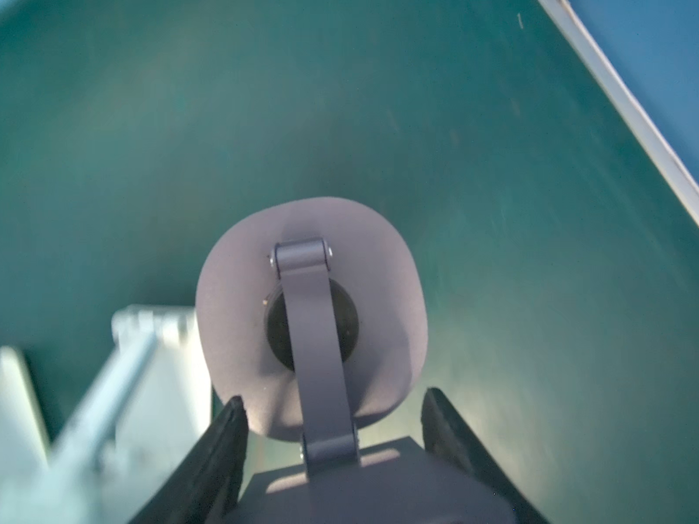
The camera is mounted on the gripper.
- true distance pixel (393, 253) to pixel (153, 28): 9.1in
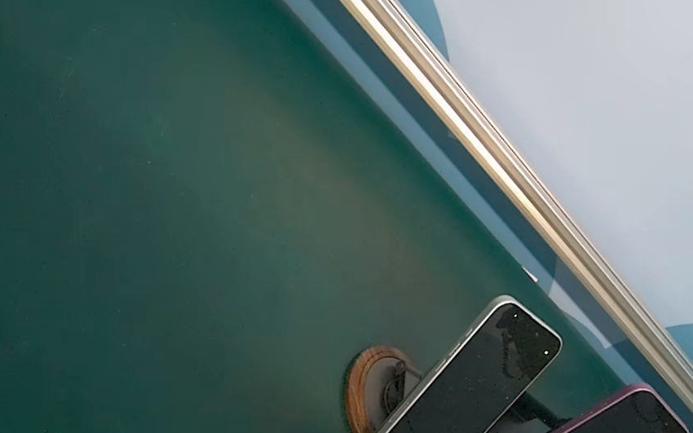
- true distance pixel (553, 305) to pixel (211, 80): 17.5in
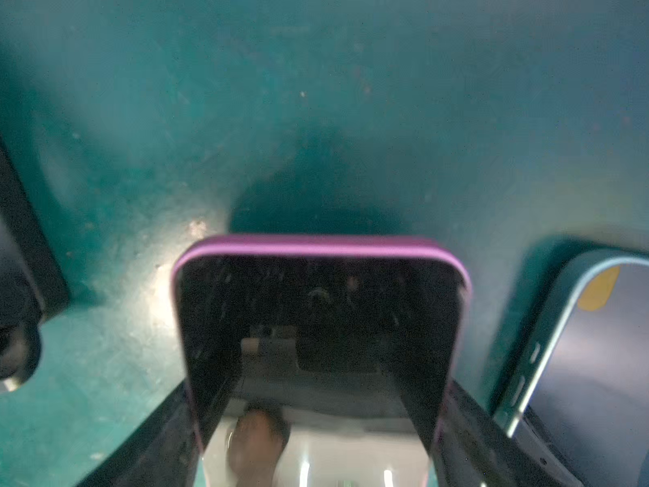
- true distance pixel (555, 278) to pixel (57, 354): 6.7in
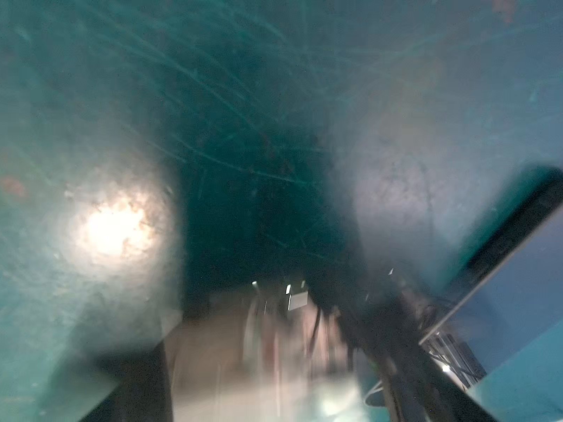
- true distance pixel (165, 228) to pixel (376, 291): 3.2in
